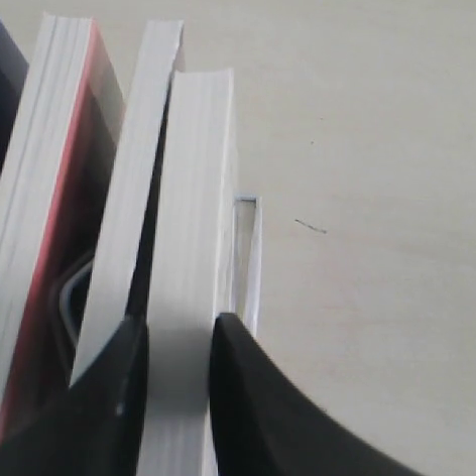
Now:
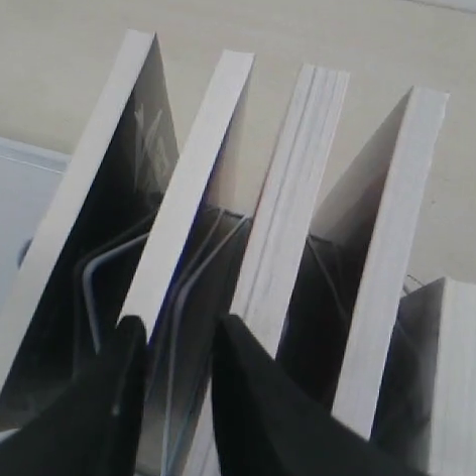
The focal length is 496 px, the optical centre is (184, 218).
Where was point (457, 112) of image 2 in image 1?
[333, 47]
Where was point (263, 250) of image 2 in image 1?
[7, 219]
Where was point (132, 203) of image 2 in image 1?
out of view
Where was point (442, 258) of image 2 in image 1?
[333, 197]
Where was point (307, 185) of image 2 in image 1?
[51, 142]
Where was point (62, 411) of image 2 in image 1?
on the gripper
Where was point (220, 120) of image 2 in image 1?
out of view
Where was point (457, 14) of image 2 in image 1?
out of view
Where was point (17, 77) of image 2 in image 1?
out of view
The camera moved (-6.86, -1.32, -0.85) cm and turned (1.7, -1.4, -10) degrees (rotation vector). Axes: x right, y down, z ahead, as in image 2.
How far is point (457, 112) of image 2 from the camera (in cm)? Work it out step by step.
In image 1: (333, 47)
Lens distortion: small
Corrected for the turn = (333, 47) rotated by (-1.7, 1.4, 10) degrees = (371, 91)
Shift in x = 371 - 457 = -86 px
Pixels from centre = 371 - 184 = 187 px
Depth = (focal length × move right - pixels from centre × move ahead) / shift = (496 × (-6.86) - 187 × (-0.85)) / (-86) = (-3402.56 - (-158.95)) / (-86) = -3243.61 / (-86) = 37.7 cm
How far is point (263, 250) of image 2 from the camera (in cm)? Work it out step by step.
In image 1: (7, 219)
Lens distortion: small
Corrected for the turn = (7, 219) rotated by (-1.7, 1.4, 10) degrees = (22, 204)
Shift in x = 22 - 263 = -241 px
Pixels from centre = 22 - 184 = -162 px
Depth = (focal length × move right - pixels from centre × move ahead) / shift = (496 × (-6.86) - (-162) × (-0.85)) / (-241) = (-3402.56 - 137.7) / (-241) = -3540.26 / (-241) = 14.7 cm
